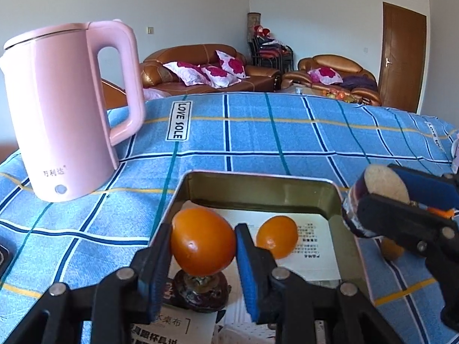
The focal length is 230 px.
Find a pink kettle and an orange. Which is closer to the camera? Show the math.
Pink kettle: at (67, 140), depth ≈ 23.4 cm
Orange: at (202, 241), depth ≈ 10.2 cm
Compare the depths: 10.2 < 23.4
Closer to the camera: orange
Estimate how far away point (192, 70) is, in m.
2.14
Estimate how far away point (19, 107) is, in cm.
19.5
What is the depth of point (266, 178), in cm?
21.1
